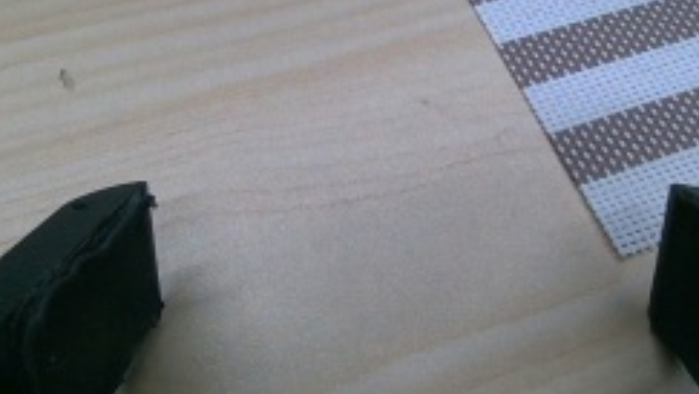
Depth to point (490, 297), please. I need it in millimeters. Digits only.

103

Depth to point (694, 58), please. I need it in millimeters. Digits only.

125

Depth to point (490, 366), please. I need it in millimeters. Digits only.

98

